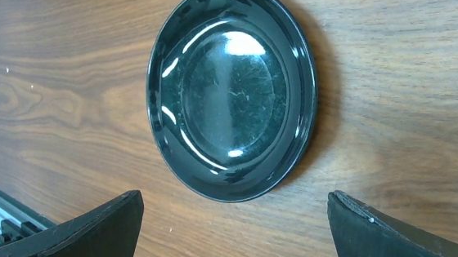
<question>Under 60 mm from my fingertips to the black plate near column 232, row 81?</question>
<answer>no</answer>
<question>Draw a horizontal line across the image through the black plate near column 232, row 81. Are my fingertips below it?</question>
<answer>yes</answer>
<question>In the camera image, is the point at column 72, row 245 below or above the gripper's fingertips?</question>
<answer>below</answer>
